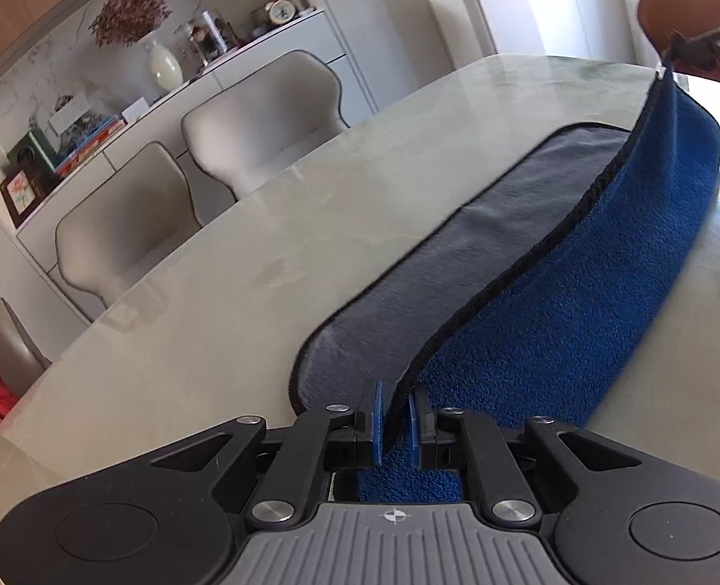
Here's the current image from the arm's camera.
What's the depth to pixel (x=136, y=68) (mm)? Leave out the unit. 1184
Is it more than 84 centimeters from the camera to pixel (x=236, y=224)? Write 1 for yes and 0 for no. 0
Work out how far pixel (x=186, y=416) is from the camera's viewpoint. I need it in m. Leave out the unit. 0.300
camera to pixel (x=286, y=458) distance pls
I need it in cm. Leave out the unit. 7.9
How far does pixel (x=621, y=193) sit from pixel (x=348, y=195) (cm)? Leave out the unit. 30.1
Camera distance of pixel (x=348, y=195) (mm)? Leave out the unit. 438
